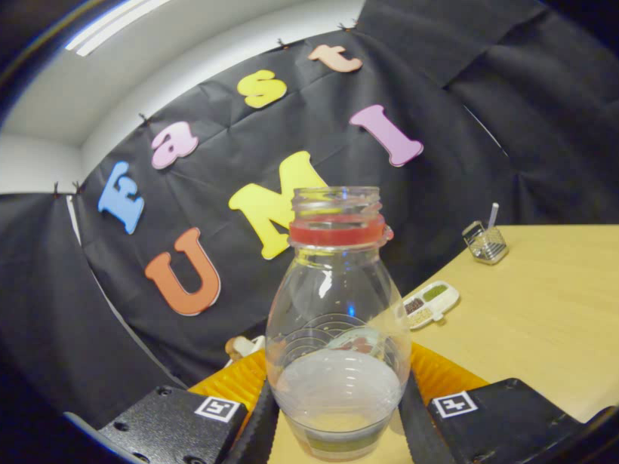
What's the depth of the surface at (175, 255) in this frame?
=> The depth is 829 mm.
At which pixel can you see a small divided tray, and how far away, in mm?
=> (430, 303), 486 mm
